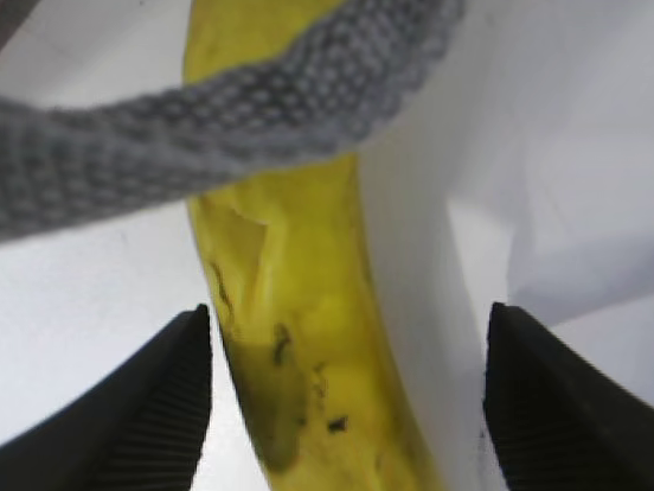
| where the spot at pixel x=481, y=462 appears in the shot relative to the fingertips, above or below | below |
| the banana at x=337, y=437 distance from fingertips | 1.8 centimetres |
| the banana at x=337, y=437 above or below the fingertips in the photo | below |
